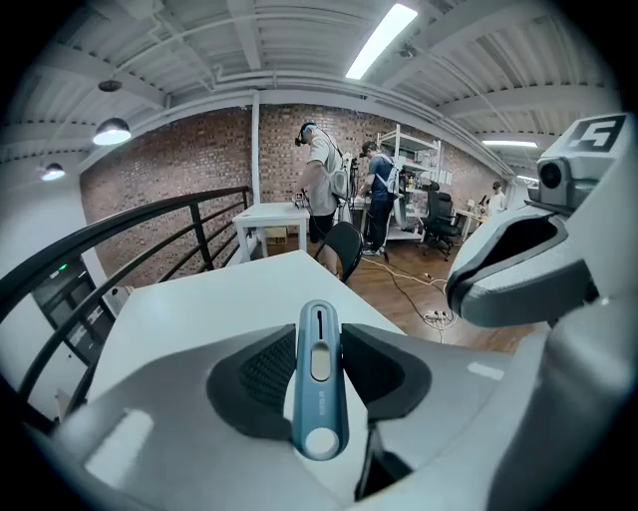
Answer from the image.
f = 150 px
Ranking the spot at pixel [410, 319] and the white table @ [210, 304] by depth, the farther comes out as the spot at pixel [410, 319].
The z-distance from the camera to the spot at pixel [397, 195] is 70.3 in.
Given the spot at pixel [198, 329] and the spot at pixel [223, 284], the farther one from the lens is the spot at pixel [223, 284].
